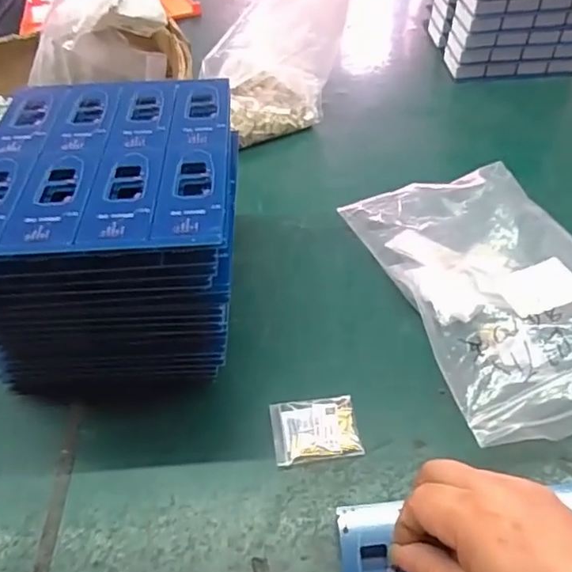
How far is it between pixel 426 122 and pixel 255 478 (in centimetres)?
47.7

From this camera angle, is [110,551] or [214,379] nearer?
[110,551]

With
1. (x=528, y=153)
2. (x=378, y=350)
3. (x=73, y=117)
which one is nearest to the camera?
(x=73, y=117)

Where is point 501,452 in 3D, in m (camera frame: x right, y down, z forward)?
(0.146, 0.112, 0.383)

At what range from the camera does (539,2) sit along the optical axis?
65.6 centimetres

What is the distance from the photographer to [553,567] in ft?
0.839

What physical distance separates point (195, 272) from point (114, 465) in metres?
0.157

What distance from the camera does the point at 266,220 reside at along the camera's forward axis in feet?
1.788

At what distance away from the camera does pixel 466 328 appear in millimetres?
391

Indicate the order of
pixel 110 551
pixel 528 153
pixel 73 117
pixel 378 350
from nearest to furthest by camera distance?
pixel 110 551 → pixel 73 117 → pixel 378 350 → pixel 528 153

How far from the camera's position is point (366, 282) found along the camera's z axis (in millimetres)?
490

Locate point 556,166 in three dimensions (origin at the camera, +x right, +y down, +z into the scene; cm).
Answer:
(28.6, -12.7, 58.7)

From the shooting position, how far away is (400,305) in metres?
0.470

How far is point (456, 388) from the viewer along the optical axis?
0.376 metres

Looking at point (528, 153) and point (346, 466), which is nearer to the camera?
point (346, 466)

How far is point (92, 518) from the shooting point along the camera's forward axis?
14.37 inches

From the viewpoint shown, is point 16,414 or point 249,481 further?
point 16,414

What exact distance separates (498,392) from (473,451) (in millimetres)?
49

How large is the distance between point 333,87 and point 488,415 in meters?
0.479

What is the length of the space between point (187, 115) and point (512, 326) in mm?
267

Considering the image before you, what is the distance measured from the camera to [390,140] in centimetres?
64.7

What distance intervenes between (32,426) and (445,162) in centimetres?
47.4

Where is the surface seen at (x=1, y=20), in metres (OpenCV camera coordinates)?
(-0.424, -0.396, 0.830)
